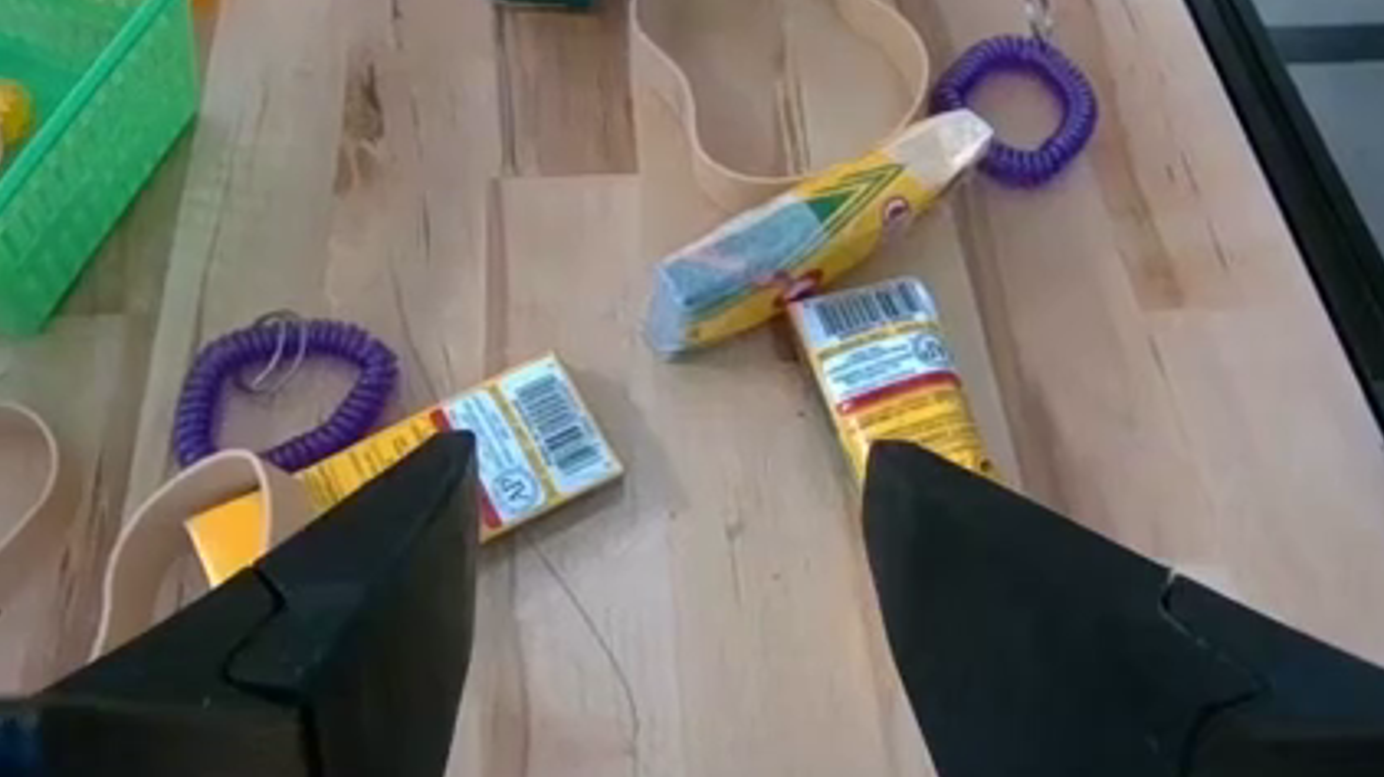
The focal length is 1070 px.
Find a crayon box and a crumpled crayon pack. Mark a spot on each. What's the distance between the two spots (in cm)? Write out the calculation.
Crayon box: at (887, 368), depth ≈ 25.4 cm
Crumpled crayon pack: at (808, 240), depth ≈ 25.8 cm
Offset across the image ≈ 3.6 cm
Depth offset = 25.8 − 25.4 = 0.4 cm
Total distance = √(offset across the image² + depth offset²) = √(3.6² + 0.4²) = 3.6 cm
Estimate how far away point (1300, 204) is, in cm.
30.2
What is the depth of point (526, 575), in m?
0.250
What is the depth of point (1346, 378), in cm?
27.4
